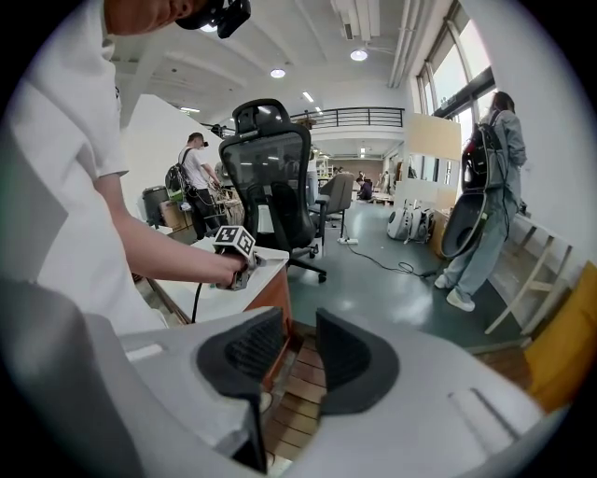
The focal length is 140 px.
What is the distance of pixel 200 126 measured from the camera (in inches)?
120.23

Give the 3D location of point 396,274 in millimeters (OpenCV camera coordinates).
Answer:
(896, 319, 1110)

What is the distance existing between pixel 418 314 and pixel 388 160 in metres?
6.07

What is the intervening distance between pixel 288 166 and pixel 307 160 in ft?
0.33

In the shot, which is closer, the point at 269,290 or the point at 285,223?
the point at 269,290

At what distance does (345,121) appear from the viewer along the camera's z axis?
432.8 centimetres

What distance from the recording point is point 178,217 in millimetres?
2556

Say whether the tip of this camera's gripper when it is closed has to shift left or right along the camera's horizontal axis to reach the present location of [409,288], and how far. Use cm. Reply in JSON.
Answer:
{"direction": "right", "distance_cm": 91.5}

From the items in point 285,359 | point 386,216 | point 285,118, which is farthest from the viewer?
point 386,216

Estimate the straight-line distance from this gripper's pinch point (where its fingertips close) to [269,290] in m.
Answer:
0.44

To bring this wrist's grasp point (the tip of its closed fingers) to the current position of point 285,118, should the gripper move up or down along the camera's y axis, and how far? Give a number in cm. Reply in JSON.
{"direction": "up", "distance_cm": 63.3}

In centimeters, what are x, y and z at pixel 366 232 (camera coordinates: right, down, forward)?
(102.4, -10.6, 200.8)

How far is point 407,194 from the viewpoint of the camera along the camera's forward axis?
1.91 metres

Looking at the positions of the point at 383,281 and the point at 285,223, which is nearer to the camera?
the point at 285,223

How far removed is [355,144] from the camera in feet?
16.00

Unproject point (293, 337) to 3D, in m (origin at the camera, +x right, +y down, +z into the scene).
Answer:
(-0.035, 0.671, 0.854)

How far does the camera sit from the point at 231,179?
30.16 inches

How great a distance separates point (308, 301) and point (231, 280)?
0.73 meters

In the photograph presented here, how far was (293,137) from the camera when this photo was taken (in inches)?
21.58

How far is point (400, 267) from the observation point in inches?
47.07

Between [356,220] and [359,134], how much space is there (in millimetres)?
4272

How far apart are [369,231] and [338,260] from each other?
3.364 feet

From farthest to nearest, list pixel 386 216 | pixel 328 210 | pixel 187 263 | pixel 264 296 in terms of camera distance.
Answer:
pixel 386 216 > pixel 328 210 > pixel 264 296 > pixel 187 263

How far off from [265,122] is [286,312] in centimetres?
94.4

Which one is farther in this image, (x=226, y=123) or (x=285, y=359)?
(x=226, y=123)

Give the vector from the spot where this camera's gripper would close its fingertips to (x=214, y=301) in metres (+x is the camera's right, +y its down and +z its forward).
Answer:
(-0.250, 0.133, 0.264)

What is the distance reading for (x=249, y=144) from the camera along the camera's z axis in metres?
0.60
